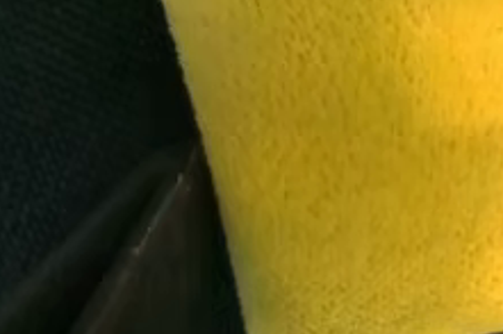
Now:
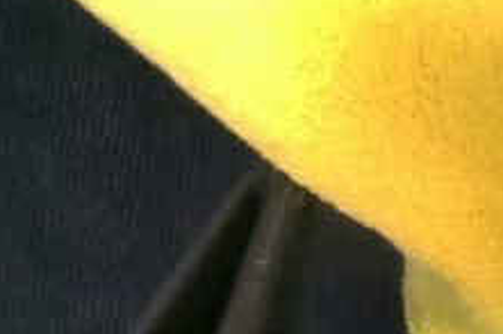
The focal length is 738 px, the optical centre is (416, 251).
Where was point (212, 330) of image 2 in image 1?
on the gripper
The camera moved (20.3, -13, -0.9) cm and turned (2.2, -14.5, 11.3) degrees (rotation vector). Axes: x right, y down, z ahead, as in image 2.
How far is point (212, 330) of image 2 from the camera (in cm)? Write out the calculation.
Same point in image 1: it moves with the camera, so can't triangulate
Estimated depth: about 9.1 cm
